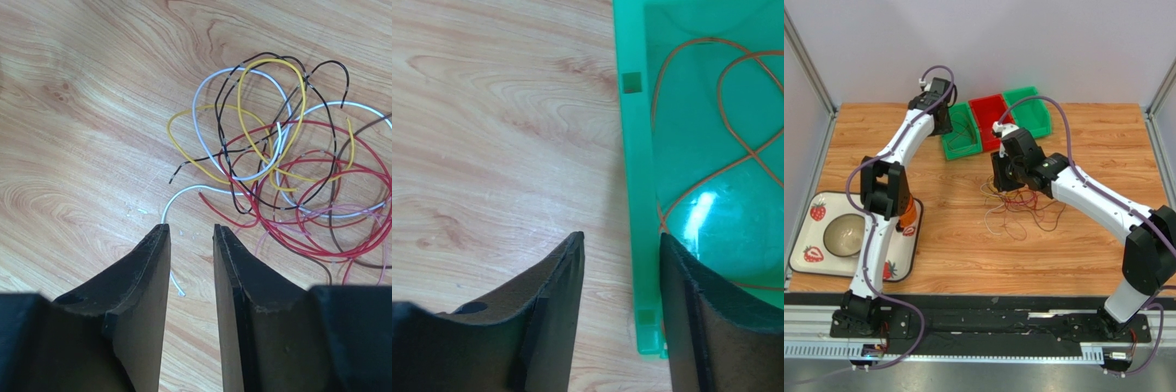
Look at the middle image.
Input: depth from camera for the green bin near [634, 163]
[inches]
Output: about 5.1 in
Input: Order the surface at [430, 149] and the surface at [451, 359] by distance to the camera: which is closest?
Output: the surface at [451, 359]
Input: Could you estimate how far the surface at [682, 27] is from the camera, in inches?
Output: about 7.3 in
